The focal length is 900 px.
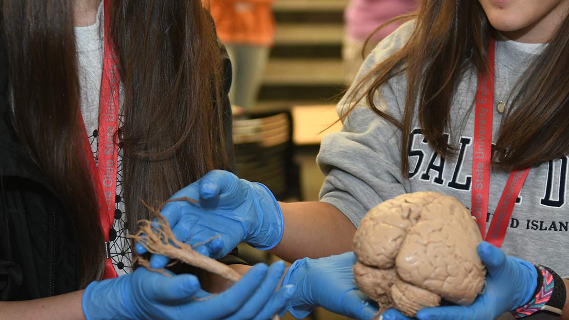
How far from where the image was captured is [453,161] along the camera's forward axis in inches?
54.5

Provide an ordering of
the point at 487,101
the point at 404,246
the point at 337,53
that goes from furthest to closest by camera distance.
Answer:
the point at 337,53 > the point at 487,101 > the point at 404,246

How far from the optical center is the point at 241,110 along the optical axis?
334cm

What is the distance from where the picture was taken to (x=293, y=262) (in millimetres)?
1400

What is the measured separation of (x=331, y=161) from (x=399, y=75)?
182mm

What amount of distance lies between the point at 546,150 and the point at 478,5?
0.29 meters

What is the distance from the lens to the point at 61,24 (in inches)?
45.9

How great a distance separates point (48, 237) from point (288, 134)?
86.6 inches

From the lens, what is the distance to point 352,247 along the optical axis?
1424 mm

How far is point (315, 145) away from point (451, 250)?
94.5 inches

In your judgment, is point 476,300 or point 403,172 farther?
point 403,172

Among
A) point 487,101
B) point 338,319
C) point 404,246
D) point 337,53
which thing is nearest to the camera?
point 404,246

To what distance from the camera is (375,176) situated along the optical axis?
141 centimetres

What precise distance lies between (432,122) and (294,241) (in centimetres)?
28

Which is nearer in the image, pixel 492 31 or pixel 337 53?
pixel 492 31

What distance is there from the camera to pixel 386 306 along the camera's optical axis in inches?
48.2

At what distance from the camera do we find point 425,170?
4.59 feet

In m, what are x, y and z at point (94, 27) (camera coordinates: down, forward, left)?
(-0.19, 1.31, 0.28)

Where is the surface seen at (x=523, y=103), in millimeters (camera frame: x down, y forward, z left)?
(-84, 1340, -360)

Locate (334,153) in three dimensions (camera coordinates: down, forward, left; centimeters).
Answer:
(-1, 145, -8)

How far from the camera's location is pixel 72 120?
1.18 metres

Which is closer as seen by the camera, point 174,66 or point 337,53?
point 174,66

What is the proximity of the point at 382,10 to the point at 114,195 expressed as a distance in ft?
10.8
